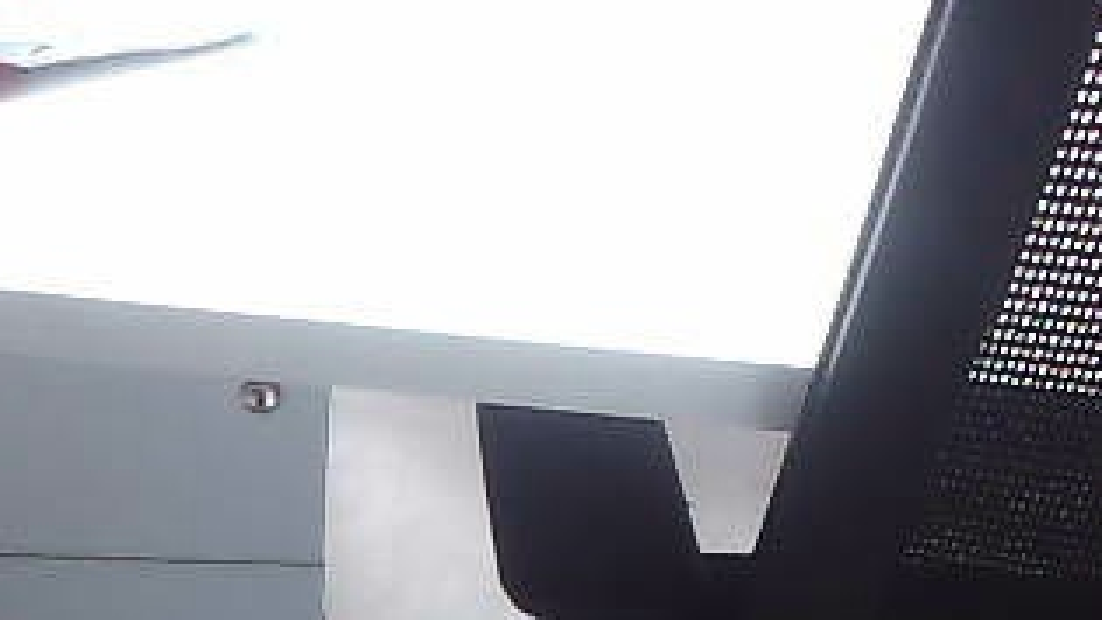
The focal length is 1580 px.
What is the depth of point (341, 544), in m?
1.588
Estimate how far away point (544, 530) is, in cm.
61.3
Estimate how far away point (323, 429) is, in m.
0.800
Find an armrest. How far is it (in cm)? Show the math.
Position in the image: (585, 495)
Endpoints: (491, 513), (687, 513)
Size in pixels = 687 - 491 = 196 px
Physical size ≈ 7.8 cm
Depth = focal length × physical size / size in pixels = 1580 × 7.8 / 196 = 62.9 cm
